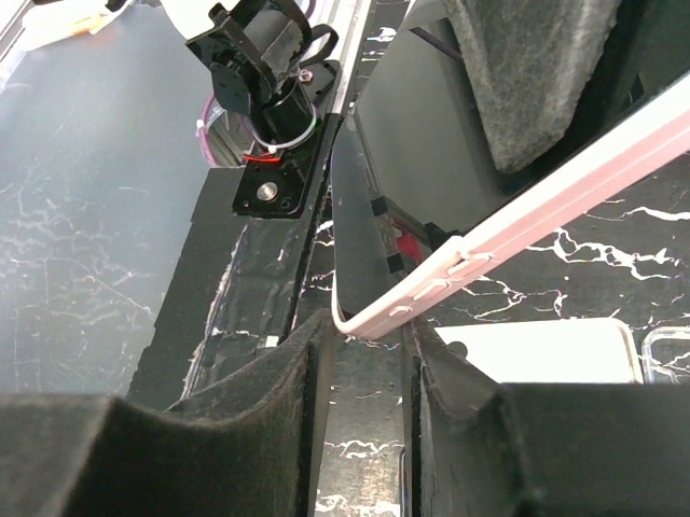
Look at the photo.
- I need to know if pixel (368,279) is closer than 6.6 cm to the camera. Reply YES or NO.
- NO
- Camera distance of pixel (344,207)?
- approximately 14.5 cm
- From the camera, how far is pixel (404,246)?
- approximately 10.8 cm
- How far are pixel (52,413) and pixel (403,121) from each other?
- approximately 9.6 cm
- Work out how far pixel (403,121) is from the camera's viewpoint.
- approximately 11.3 cm
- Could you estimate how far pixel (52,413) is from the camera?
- approximately 3.5 cm
